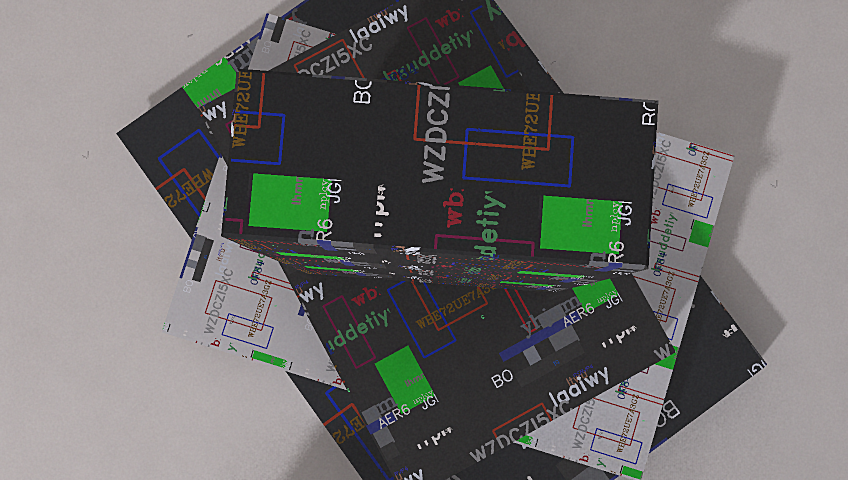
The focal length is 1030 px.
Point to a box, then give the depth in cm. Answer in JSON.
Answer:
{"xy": [440, 181], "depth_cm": 22.9}

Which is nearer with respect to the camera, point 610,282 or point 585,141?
point 585,141

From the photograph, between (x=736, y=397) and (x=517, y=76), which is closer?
(x=517, y=76)

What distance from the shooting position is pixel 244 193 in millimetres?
229

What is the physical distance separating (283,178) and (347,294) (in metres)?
0.17

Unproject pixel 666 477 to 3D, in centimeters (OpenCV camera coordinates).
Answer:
(10.7, 10.5, 45.5)

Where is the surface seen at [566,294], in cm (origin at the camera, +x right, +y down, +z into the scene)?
(5.5, 2.1, 39.6)

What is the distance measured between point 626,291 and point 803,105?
144 mm

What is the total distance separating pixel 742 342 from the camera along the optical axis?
0.44 m

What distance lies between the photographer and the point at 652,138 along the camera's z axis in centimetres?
23.0

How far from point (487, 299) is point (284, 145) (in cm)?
18.0

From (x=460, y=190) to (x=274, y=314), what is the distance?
209mm

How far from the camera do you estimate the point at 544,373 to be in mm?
393

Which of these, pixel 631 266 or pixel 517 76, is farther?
pixel 517 76

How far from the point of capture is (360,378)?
39.3 cm

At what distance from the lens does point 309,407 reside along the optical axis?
457 mm

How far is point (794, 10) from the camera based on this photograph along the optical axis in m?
0.47

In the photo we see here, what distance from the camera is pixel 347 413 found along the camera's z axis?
442mm
